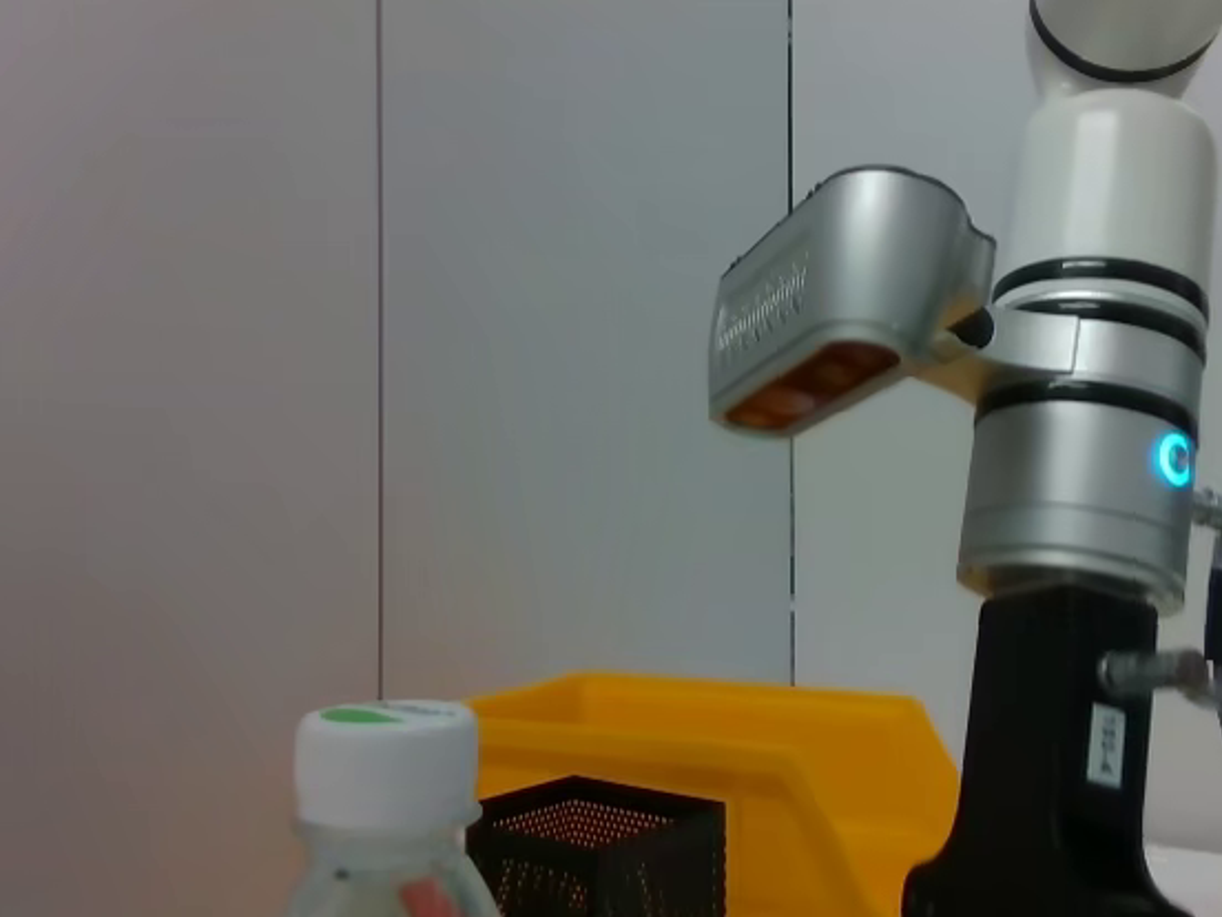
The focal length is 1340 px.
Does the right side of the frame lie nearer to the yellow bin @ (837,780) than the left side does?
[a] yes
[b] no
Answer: a
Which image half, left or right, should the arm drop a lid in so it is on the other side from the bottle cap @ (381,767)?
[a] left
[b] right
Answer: b
